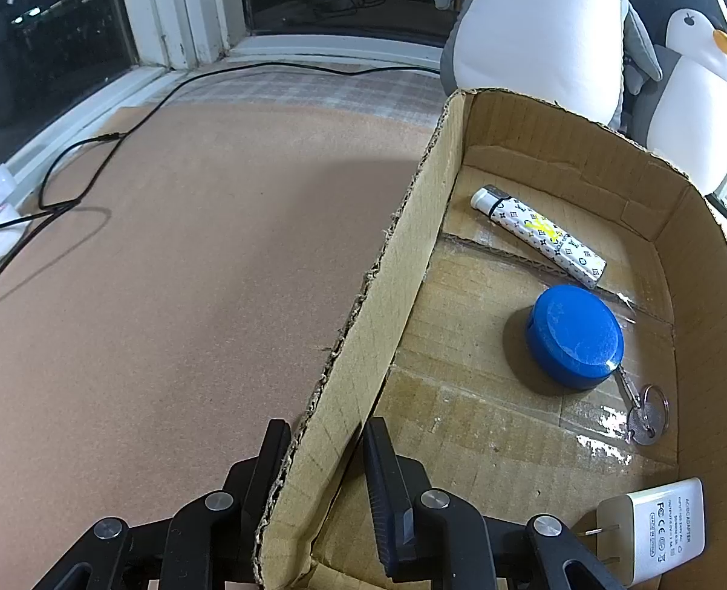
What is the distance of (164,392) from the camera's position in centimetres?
13.7

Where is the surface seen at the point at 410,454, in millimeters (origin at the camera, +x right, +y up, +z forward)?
(18, -56, 123)

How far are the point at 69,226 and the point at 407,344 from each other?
24.5 centimetres

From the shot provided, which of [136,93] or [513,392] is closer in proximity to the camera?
[513,392]

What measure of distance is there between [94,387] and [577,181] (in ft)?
0.999

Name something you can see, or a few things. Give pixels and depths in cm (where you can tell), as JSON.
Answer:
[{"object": "patterned lighter", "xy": [537, 234], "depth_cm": 18.0}, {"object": "blue round case", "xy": [574, 343], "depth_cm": 14.0}, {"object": "cardboard box", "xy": [372, 319]}, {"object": "white charger", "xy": [661, 527]}]

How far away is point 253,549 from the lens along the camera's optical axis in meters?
0.057

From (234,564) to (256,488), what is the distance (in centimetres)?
2.0

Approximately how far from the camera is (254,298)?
0.553ft

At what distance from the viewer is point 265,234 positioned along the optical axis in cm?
19.5

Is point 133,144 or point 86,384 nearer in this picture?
point 86,384

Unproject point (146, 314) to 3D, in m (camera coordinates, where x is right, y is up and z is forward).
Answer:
(-0.107, -0.008, 0.161)

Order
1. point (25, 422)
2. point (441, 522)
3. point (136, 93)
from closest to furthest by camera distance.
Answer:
point (441, 522)
point (25, 422)
point (136, 93)

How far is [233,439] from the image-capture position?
0.128m

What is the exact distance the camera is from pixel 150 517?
0.105 m

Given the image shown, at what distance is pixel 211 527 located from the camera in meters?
0.060

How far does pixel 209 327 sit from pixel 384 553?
12.7 centimetres

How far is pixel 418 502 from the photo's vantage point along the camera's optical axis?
7.3 centimetres
